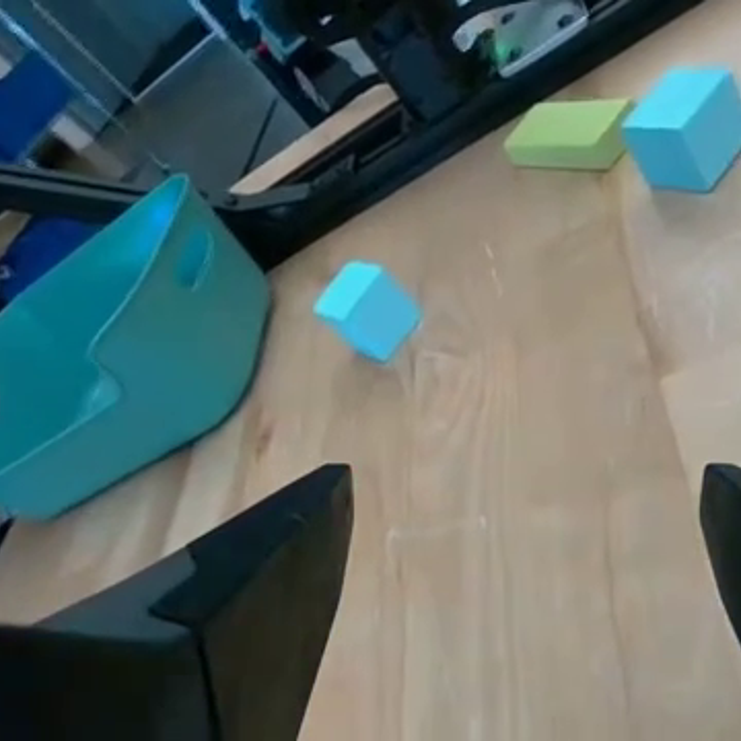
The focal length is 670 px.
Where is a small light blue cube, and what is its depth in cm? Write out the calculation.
Position in the image: (367, 307)
Opposite edges: (336, 279), (403, 339)
Apparent size = √((403 - 336)² + (339 - 279)²) = 90 px
Real size ≈ 3.9 cm
Distance = focal length · real size / apparent size = 670 · 3.9 / 90 = 29.0 cm
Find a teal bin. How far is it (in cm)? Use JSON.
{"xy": [112, 408], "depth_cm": 31.3}
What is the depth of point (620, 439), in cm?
19.8
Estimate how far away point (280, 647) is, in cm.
7.7
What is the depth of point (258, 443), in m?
0.313
